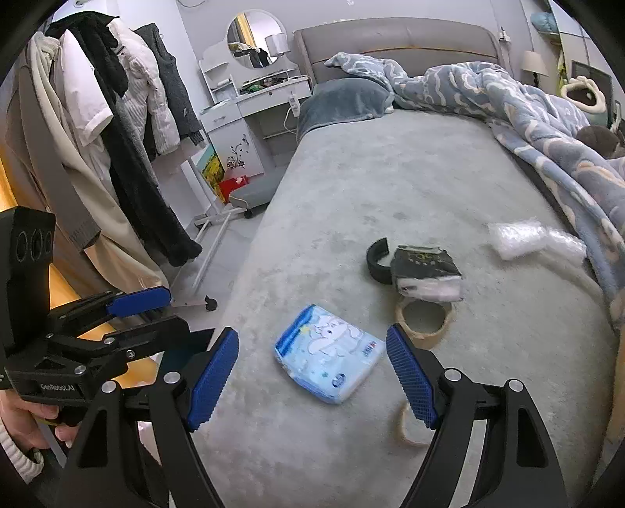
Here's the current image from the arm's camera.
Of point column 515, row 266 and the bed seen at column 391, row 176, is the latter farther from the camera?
yes
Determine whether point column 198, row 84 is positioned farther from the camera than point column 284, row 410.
yes
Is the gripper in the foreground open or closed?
The gripper is open.
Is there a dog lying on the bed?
No, there is not.
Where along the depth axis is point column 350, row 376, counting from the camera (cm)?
~14.7cm
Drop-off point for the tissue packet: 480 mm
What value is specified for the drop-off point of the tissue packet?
The specified value for the drop-off point is 480 mm.
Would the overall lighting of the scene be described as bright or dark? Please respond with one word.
Bright
